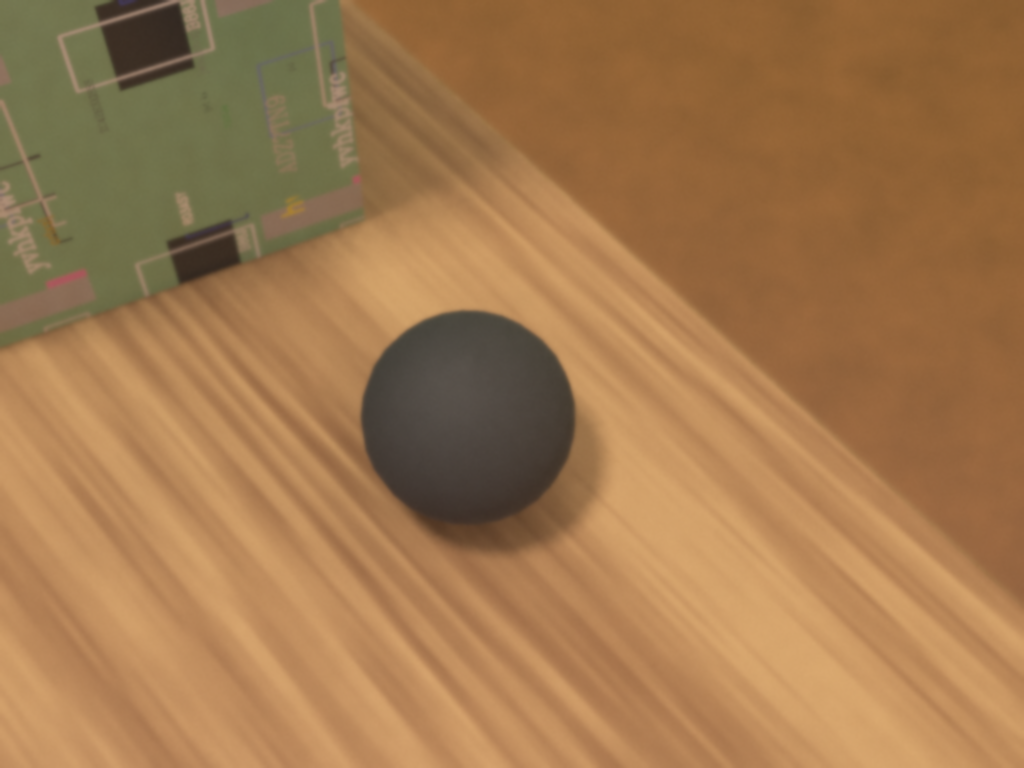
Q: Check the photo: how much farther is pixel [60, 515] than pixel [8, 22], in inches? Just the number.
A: 2.0
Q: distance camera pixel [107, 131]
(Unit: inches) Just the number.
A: 12.0
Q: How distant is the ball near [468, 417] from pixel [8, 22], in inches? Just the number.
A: 4.3
